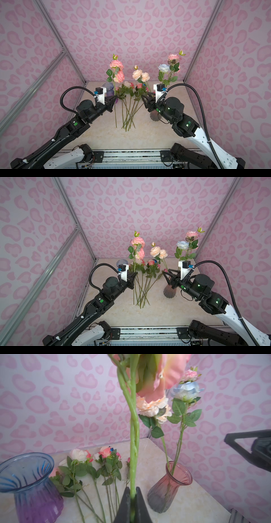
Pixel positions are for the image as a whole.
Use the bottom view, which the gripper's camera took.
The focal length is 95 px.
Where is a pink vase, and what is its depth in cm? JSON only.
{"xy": [170, 485], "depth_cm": 35.8}
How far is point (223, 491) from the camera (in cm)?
59.0
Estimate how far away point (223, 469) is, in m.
0.58
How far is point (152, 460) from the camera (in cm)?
69.9
